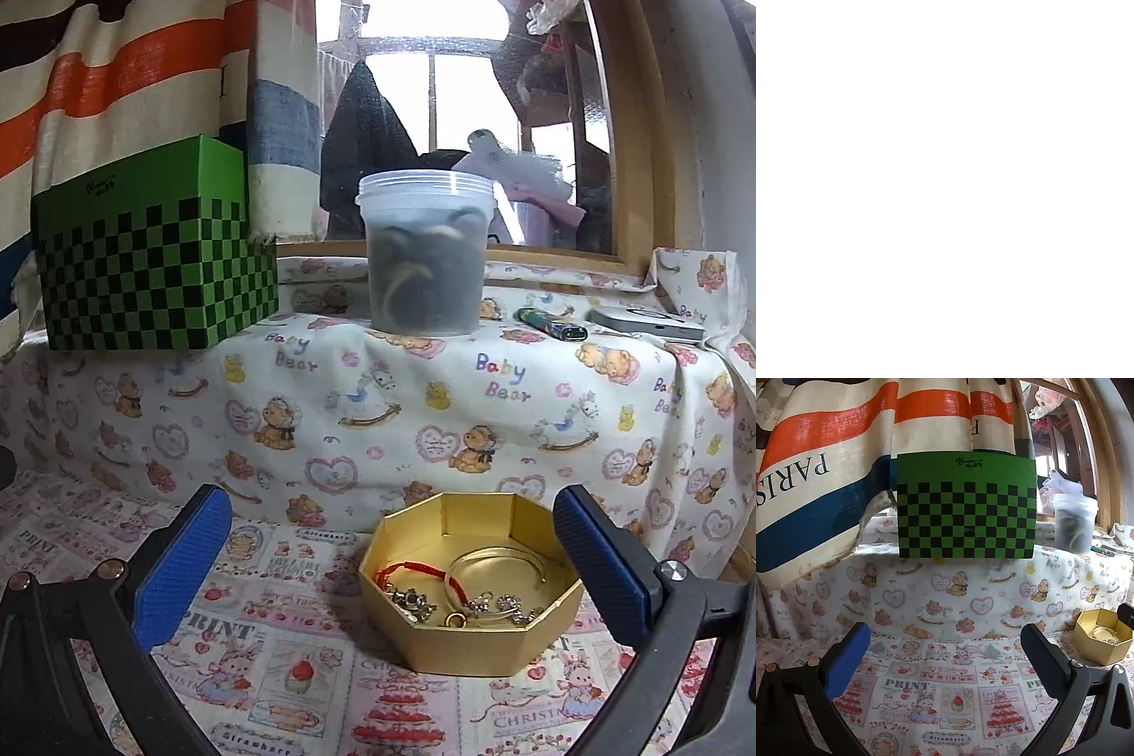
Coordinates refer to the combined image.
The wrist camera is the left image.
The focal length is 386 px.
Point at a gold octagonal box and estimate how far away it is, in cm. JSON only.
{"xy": [469, 642], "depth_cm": 13.9}
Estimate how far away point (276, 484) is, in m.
0.263
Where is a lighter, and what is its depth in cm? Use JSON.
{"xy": [551, 325], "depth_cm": 25.3}
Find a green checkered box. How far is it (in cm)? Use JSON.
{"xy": [149, 266], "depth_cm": 20.0}
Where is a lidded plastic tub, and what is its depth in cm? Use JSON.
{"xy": [426, 253], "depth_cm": 22.9}
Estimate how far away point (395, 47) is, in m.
0.399
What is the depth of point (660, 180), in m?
0.304
